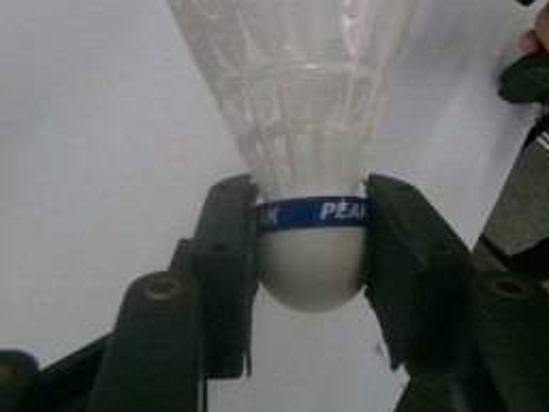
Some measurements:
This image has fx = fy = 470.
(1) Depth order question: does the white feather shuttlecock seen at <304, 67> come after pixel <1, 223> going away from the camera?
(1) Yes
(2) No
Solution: (2) No
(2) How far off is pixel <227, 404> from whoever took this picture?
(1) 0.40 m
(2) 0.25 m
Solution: (2) 0.25 m
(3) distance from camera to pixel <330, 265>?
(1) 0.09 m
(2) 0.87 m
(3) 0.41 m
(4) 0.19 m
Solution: (1) 0.09 m
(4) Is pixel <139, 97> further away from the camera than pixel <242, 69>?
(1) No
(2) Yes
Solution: (2) Yes
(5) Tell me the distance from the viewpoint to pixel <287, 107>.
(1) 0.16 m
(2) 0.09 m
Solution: (2) 0.09 m
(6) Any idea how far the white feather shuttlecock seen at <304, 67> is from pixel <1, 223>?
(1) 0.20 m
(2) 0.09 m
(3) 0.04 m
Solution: (1) 0.20 m
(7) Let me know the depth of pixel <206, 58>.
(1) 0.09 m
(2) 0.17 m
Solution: (1) 0.09 m
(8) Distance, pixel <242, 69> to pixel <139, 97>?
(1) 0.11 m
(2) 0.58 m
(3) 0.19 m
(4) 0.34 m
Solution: (3) 0.19 m
